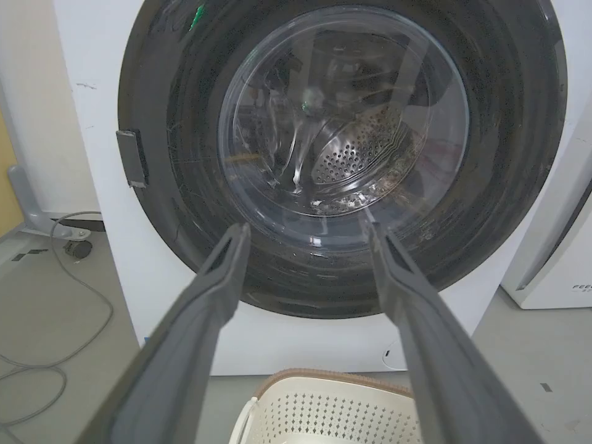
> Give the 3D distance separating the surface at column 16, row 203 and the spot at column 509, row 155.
Best guess: 117.5cm.
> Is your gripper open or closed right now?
My gripper is open, with a clear gap between its two fingers.
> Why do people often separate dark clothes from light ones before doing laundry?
They do it so that dye from the dark clothes doesn't stain the light ones.
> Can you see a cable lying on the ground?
Yes, on the left.
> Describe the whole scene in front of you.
I'm facing a white front-loading washing machine with a dark ring around its round, clear window, and a metal drum is visible inside. A pale basket with small holes sits in front of it on a grey floor. There is a grey cord on the left and part of another white object on the right.
